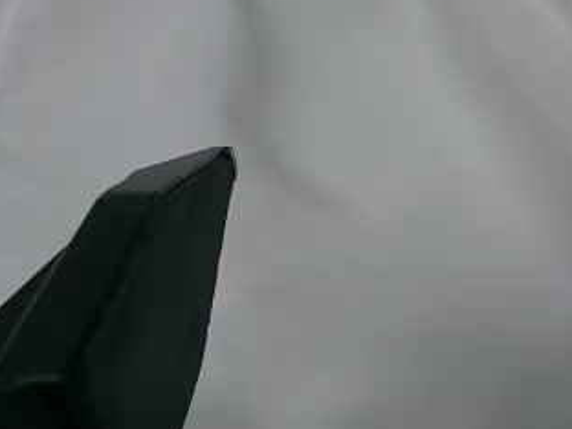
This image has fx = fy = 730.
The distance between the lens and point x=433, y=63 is 212 mm.
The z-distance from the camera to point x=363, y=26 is 222 mm.
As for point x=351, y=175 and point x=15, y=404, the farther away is point x=351, y=175.
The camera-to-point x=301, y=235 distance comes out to 188 mm.
